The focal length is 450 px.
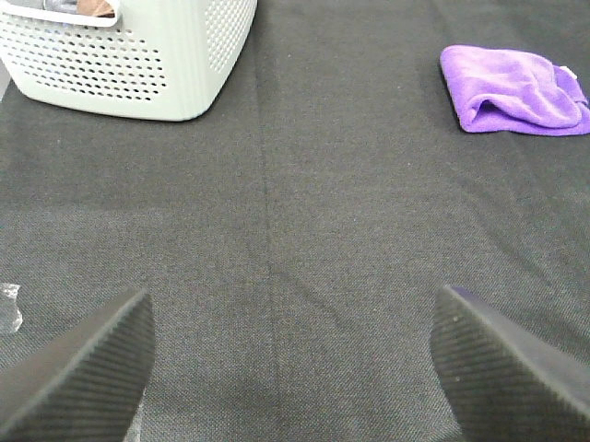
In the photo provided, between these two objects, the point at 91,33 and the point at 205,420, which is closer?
the point at 205,420

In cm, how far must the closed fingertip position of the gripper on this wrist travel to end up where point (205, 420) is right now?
24.7

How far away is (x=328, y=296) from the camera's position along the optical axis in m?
0.389

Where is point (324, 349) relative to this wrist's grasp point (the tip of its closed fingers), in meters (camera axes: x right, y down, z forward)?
(0.025, 0.086, 0.239)

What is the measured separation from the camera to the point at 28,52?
1.511 feet

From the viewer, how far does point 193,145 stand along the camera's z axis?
0.498 meters

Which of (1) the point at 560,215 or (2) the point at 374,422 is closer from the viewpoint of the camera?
(2) the point at 374,422

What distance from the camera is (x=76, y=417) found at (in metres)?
0.080

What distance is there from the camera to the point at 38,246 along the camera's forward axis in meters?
0.411

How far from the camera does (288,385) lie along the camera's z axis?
13.46 inches

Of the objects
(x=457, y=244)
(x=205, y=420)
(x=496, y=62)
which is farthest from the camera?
(x=496, y=62)

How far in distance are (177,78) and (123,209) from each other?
143 millimetres

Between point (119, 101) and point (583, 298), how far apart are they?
1.605ft

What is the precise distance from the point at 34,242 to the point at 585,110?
614 millimetres

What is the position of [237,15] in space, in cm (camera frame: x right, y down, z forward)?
(-6.7, -22.3, 54.8)

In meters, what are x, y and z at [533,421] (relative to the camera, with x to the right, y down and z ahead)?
(0.040, 0.037, 0.077)

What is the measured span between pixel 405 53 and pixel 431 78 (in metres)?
0.059

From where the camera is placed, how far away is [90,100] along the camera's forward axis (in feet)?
1.647

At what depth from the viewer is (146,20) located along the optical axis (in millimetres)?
413

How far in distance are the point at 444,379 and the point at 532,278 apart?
343 mm

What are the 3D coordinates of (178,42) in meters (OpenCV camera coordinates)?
(-0.109, -0.150, 0.434)

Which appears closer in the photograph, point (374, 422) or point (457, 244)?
point (374, 422)

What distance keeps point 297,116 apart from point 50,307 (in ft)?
1.041

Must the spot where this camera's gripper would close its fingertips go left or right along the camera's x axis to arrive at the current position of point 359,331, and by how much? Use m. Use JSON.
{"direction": "right", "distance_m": 0.054}

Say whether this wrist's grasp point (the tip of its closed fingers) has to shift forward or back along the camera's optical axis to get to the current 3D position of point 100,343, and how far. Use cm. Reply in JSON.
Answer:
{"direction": "back", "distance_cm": 3.1}

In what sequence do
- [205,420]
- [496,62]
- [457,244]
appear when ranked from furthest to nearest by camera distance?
1. [496,62]
2. [457,244]
3. [205,420]

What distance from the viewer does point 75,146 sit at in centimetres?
49.0
